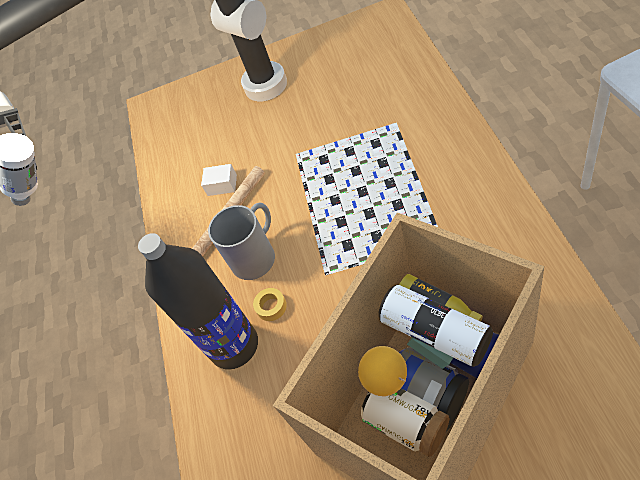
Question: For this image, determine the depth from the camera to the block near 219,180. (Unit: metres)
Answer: 1.183

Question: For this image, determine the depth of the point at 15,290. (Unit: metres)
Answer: 2.193

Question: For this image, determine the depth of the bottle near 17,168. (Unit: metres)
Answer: 0.904

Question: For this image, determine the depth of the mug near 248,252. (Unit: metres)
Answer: 1.017

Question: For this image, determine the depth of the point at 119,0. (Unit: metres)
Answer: 3.128

